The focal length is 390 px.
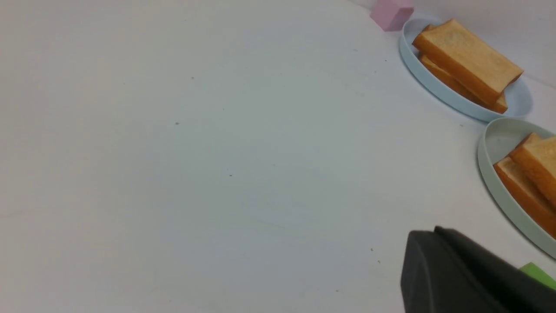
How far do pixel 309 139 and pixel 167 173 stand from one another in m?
0.122

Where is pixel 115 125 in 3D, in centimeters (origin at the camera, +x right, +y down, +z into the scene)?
(-10.8, -2.4, 25.8)

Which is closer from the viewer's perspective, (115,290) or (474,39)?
(115,290)

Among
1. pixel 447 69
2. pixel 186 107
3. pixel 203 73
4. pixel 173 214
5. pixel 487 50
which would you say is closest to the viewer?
pixel 173 214

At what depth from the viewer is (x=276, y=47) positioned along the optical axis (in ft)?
1.296

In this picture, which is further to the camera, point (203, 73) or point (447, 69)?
point (447, 69)

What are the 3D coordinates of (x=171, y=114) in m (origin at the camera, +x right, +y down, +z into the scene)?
(-0.078, -0.034, 0.283)

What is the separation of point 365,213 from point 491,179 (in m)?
0.150

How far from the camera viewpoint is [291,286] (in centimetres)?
22.8

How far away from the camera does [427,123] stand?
0.404 meters

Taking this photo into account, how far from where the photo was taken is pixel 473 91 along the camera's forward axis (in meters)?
0.443

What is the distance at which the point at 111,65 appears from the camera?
0.293 metres

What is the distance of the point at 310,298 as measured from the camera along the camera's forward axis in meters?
0.227

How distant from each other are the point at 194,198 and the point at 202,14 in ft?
0.719

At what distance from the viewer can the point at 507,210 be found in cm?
34.6

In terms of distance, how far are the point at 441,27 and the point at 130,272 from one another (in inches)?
18.38

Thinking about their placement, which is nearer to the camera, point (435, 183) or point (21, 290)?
point (21, 290)

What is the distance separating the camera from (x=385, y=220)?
11.44 inches

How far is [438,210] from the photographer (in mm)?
320

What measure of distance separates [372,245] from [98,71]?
0.230m

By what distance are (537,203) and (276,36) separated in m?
0.292

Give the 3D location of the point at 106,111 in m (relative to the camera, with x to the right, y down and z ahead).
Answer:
(-0.116, -0.034, 0.263)

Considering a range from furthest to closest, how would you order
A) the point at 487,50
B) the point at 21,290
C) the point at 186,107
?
the point at 487,50, the point at 186,107, the point at 21,290
